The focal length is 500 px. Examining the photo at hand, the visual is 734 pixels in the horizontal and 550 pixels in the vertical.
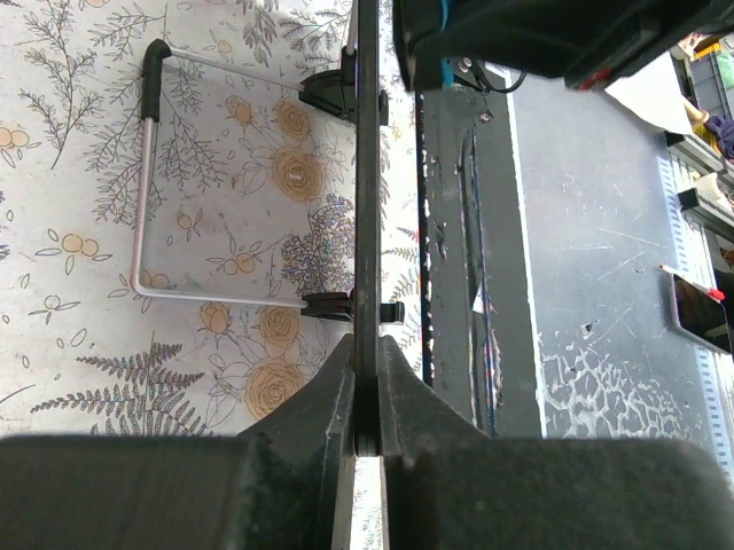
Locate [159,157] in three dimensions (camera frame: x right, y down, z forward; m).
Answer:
(-0.119, -0.068, 0.287)

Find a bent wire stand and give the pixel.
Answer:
(141, 197)

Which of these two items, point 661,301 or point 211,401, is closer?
point 211,401

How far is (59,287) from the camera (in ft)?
0.790

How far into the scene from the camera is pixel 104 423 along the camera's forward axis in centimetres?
23.2

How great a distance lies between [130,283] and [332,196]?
0.147 metres

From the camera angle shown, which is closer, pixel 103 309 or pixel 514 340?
pixel 103 309

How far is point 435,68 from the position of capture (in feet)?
0.769

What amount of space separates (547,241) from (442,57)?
0.304 meters

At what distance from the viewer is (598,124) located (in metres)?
0.624

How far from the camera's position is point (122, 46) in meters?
0.291

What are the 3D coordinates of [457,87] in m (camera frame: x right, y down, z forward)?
(0.085, -0.177, 0.465)

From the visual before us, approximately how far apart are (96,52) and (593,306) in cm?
47.6

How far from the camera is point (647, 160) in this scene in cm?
68.2

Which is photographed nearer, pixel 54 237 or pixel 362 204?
pixel 362 204

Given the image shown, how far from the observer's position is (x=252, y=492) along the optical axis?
34 millimetres

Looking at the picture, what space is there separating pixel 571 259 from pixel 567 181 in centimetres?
9.5

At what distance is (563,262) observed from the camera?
0.495 meters
